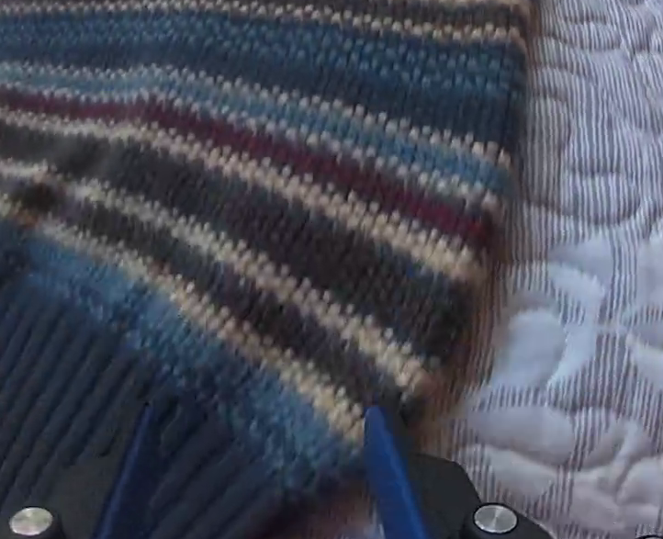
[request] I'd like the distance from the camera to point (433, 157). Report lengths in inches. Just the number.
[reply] 6.1
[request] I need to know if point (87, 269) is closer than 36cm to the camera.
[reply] yes
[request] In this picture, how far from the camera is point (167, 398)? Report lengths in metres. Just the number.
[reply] 0.154
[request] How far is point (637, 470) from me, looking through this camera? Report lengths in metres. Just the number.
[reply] 0.128
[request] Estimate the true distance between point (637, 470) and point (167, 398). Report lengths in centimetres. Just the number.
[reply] 13.3
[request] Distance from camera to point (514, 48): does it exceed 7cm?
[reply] yes
